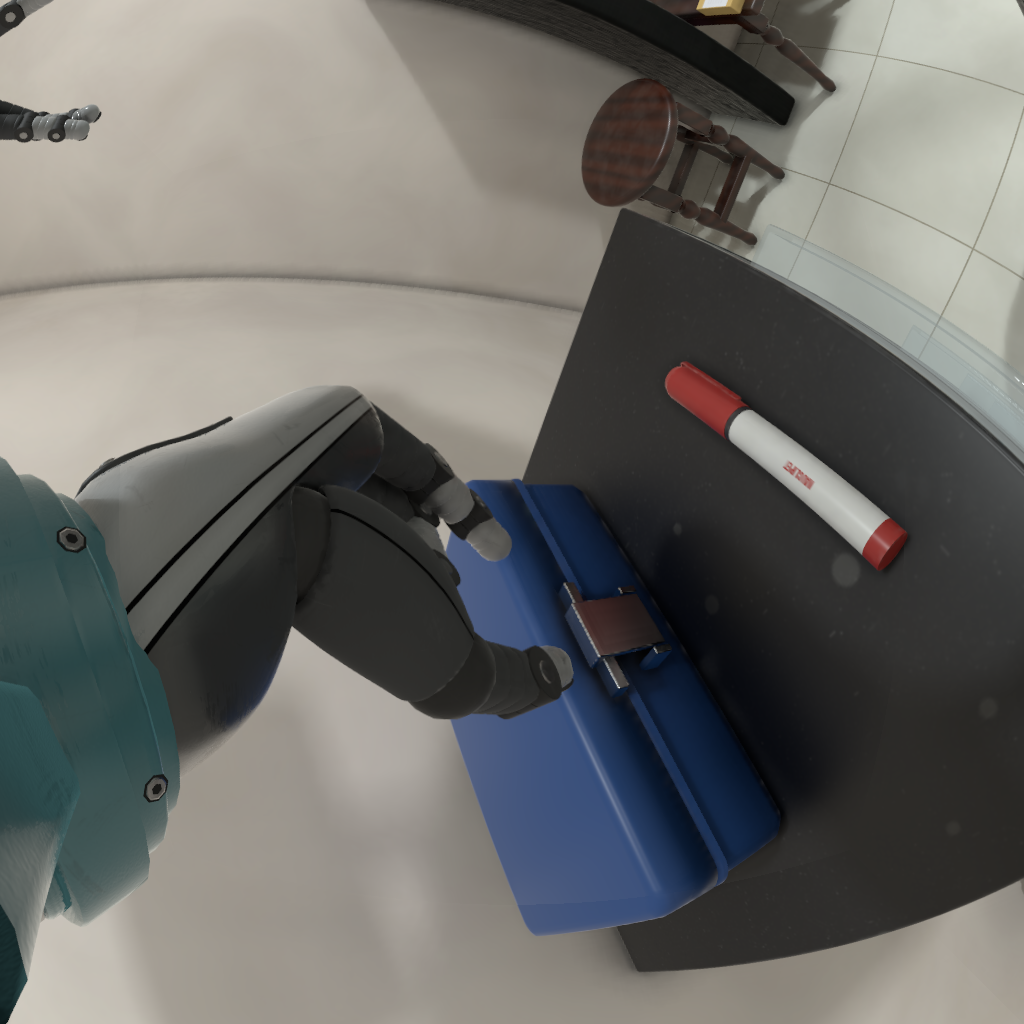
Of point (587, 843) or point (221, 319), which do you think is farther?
point (221, 319)

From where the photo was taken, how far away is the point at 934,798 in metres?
0.115

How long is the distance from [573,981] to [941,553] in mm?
368

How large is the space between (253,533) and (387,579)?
0.027 meters

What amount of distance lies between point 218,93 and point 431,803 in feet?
4.548

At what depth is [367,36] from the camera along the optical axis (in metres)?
0.748

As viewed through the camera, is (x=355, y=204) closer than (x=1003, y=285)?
No

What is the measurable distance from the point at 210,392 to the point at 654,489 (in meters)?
0.693

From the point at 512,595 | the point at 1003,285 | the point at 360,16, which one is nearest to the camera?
the point at 512,595

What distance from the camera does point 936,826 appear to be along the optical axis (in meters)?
0.111

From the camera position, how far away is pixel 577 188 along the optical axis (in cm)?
120.3

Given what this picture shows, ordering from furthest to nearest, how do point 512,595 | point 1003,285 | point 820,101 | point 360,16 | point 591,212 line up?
point 591,212, point 820,101, point 360,16, point 1003,285, point 512,595

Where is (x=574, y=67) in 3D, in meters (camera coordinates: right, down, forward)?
(0.164, -1.164, 0.937)

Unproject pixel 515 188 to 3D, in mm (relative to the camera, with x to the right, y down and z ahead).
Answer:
(9, -873, 1156)

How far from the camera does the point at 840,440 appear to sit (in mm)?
164

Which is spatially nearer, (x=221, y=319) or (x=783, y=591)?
(x=783, y=591)

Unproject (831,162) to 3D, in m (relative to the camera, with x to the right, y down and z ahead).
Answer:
(0.764, -0.835, 0.815)

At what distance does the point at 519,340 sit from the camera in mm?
1138

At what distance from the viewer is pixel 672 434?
25.3cm

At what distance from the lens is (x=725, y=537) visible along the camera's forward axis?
22.2 centimetres

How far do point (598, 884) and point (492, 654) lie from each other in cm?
14.6

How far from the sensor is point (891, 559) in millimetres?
143

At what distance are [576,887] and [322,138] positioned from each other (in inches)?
53.95
